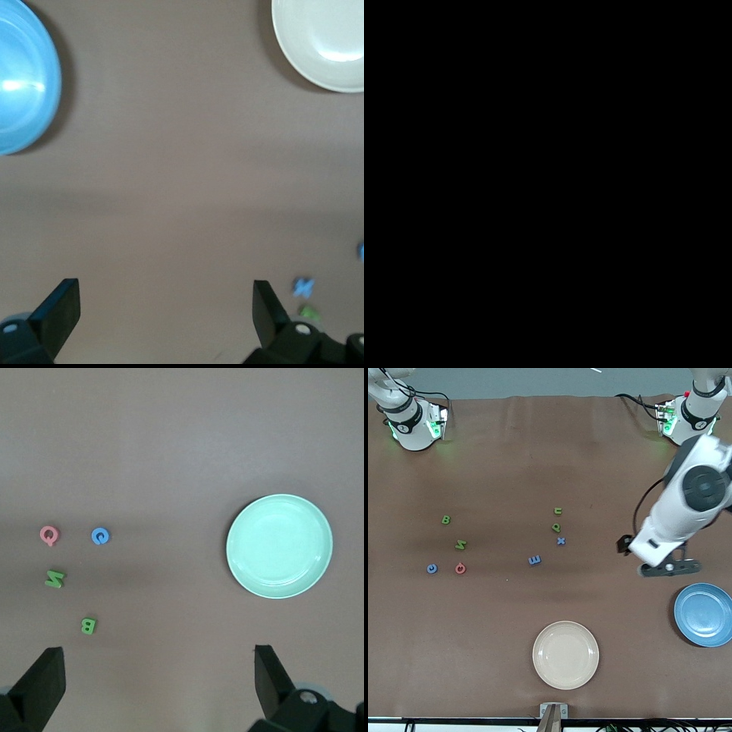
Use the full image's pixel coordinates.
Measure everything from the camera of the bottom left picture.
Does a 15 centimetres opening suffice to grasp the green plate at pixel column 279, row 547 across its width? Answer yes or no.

no

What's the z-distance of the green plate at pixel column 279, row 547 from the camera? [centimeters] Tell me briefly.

61.6 centimetres, roughly.

